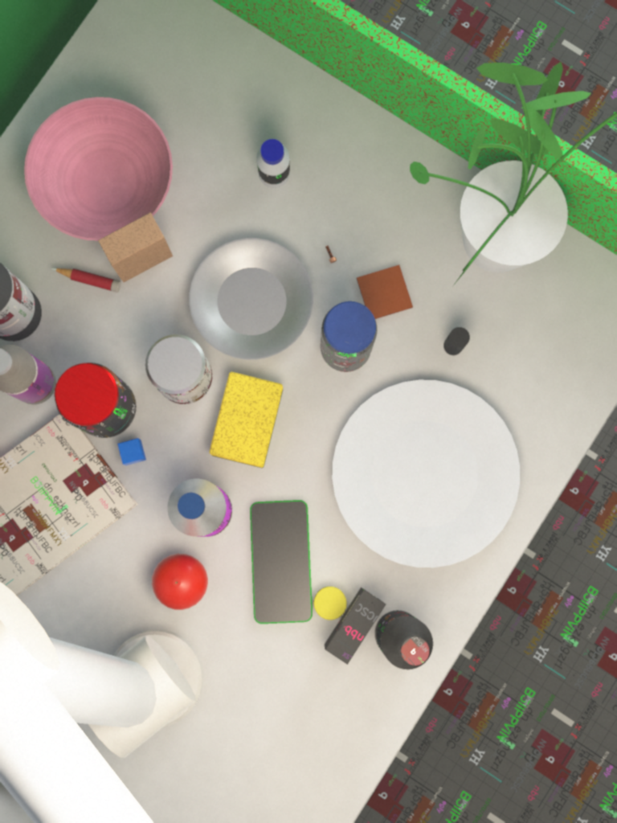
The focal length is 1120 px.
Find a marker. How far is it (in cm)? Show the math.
Location: (90, 279)
Edge pixels: (51, 268), (119, 287)
Span in the image = sqrt((119 - 51)^2 + (287 - 268)^2) = 71 px
Real span: about 9.5 cm
Depth = focal length * real span / span in the image = 1120 * 9.5 / 71 = 149.9 cm
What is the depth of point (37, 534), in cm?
143.5
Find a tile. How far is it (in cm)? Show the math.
Location: (385, 292)
Edge pixels: (378, 270), (391, 313)
Span in the image = sqrt((391 - 378)^2 + (313 - 270)^2) = 45 px
Real span: about 6.0 cm
Depth = focal length * real span / span in the image = 1120 * 6.0 / 45 = 149.3 cm
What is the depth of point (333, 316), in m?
1.341
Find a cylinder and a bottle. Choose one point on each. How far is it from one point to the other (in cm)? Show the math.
Cylinder: pixel (330, 603), depth: about 142.4 cm
Bottle: pixel (273, 163), depth: about 143.0 cm
Offset across the image: about 56.3 cm
Depth offset = 143.0 - 142.4 = 0.6 cm
Total distance = sqrt(offset across the image^2 + depth offset^2) = sqrt(56.3^2 + 0.6^2) = 56.3 cm
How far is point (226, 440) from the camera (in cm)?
143.8
